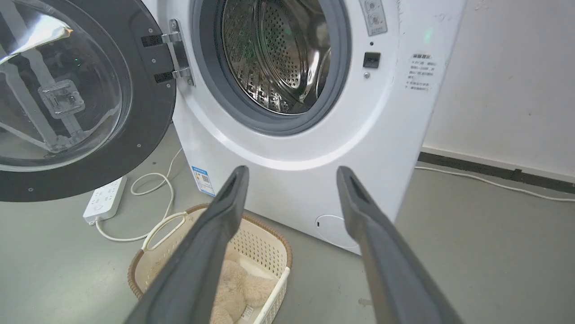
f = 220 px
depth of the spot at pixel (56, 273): 57.4 centimetres
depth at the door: 48.0 centimetres
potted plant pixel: not in view
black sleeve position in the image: not visible
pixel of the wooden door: not in frame
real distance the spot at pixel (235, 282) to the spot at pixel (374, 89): 44.6 centimetres
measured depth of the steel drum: 73.5 centimetres
